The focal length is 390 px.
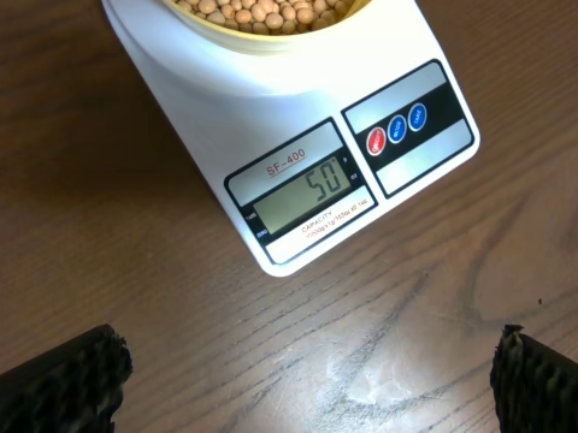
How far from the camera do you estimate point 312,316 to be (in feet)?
0.746

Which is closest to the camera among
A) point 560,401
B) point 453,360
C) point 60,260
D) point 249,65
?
point 560,401

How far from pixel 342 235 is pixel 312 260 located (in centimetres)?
2.2

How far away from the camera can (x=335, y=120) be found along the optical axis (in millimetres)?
209

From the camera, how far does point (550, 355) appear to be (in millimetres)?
77

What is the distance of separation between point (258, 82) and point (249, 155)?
0.037 m

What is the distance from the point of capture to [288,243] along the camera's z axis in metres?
0.209

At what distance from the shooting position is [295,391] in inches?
8.85

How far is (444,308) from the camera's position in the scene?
0.780ft

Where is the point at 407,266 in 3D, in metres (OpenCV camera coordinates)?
(0.073, 0.031, 0.235)

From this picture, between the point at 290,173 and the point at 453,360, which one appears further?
the point at 453,360

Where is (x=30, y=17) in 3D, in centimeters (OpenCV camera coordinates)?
(-13.5, -10.4, 21.3)

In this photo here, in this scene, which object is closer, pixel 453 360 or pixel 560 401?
pixel 560 401

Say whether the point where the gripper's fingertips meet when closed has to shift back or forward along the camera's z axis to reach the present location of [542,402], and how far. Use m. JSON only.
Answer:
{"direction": "back", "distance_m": 0.018}

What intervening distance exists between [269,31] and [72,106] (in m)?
0.115

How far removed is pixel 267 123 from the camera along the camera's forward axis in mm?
203

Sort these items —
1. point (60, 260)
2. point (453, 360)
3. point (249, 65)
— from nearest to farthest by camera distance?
1. point (249, 65)
2. point (60, 260)
3. point (453, 360)

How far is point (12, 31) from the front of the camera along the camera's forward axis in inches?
8.33

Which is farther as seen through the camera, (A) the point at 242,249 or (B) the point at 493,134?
(B) the point at 493,134

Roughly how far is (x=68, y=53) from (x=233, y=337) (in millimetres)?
177

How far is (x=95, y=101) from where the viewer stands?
0.216 m

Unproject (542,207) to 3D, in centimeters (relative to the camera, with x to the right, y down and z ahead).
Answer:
(16.9, -0.6, 24.8)

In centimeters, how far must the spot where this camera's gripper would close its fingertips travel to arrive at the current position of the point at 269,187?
12.2

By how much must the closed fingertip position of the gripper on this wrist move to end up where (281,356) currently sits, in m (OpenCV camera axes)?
(-0.010, 0.047, 0.129)

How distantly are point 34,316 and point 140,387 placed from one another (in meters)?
0.066

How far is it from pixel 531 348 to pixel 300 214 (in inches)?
5.47

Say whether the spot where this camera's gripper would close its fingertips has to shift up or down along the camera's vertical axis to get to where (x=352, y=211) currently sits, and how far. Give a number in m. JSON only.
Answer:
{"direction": "up", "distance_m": 0.037}
